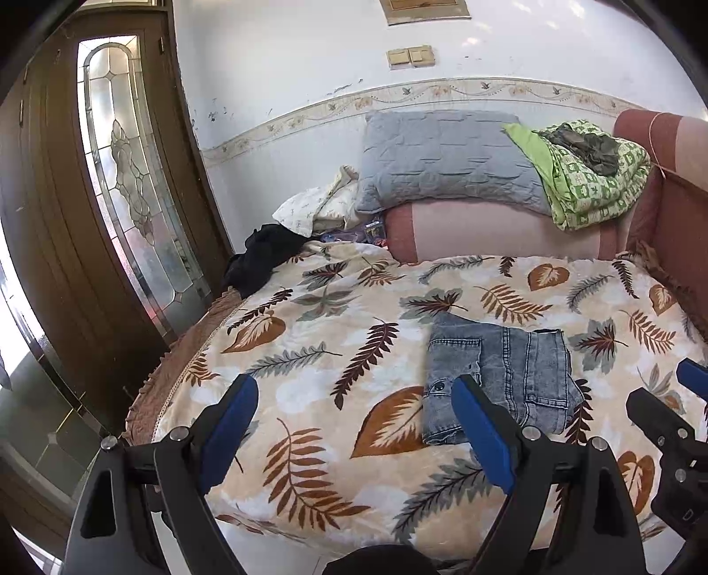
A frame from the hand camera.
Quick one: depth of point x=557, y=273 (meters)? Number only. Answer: 0.578
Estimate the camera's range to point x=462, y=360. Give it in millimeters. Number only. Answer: 395
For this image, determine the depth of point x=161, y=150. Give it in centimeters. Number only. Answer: 84.1
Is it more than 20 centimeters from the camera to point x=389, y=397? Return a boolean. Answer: true
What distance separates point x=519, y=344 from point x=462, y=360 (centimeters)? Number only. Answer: 9.9
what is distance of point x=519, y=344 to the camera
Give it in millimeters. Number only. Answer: 371
